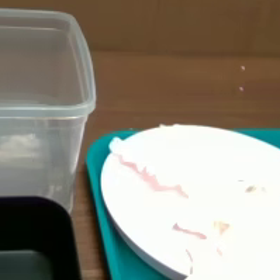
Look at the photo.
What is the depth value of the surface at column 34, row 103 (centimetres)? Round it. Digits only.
46
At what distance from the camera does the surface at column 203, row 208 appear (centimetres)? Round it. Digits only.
37
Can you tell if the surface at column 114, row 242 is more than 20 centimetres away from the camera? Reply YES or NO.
YES.
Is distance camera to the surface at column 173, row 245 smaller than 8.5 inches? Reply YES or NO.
NO.
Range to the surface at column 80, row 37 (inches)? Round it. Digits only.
15
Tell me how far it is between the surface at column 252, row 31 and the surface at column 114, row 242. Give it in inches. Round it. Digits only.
17
